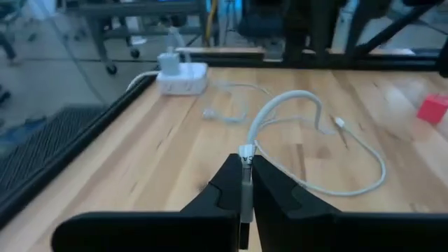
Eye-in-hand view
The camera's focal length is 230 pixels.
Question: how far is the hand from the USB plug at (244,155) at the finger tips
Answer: 9 millimetres

